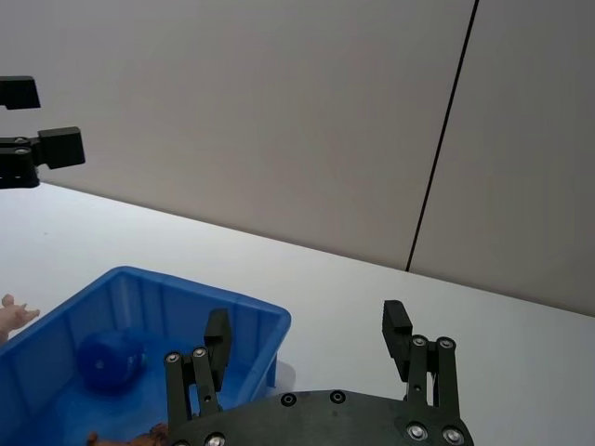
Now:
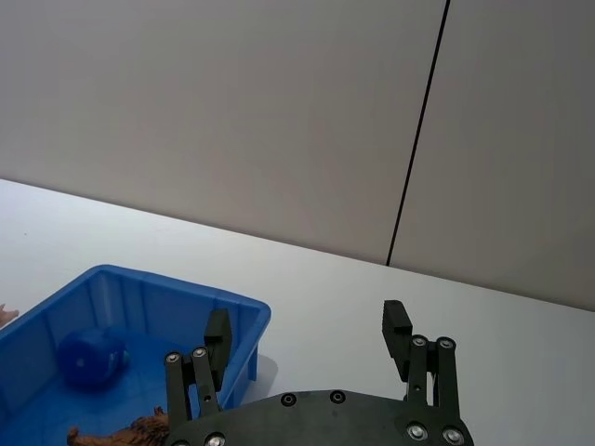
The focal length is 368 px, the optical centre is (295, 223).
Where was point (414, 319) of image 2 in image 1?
[436, 327]
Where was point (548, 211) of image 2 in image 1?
[579, 218]
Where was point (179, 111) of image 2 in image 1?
[200, 113]
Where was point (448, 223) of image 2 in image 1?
[473, 229]
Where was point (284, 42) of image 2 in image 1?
[306, 43]
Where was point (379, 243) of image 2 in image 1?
[399, 249]
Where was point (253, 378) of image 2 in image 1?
[271, 385]
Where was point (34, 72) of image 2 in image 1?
[59, 76]
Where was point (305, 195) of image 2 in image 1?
[325, 199]
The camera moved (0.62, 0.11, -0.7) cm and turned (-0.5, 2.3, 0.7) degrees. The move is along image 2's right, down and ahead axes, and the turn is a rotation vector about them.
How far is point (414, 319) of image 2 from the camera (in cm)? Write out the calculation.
In image 1: (436, 327)
Lens distortion: small
With the camera's turn undone = (436, 327) rotated by (0.5, -2.3, -0.7) degrees = (420, 320)
Shift in x = 420 - 414 = 6 px, too small to triangulate
Estimated depth ~ 42.8 cm
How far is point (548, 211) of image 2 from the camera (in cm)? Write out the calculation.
In image 1: (579, 218)
Lens distortion: small
With the camera's turn undone = (579, 218) rotated by (0.5, -2.3, -0.7) degrees = (556, 212)
Shift in x = 556 - 548 = 8 px, too small to triangulate
Estimated depth ~ 44.5 cm
